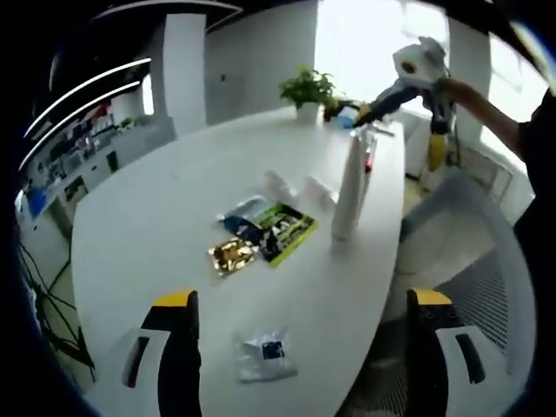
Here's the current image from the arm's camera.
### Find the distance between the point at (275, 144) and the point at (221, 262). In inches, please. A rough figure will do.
Roughly 21 inches in a straight line.

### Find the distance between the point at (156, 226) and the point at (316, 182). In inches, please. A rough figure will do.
Roughly 14 inches in a straight line.

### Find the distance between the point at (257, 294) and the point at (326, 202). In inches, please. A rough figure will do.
Roughly 9 inches in a straight line.

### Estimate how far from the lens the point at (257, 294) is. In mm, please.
Looks like 222 millimeters.

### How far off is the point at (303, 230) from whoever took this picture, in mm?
It's 314 millimeters away.

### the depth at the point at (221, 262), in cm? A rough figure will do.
It's roughly 26 centimeters from the lens.

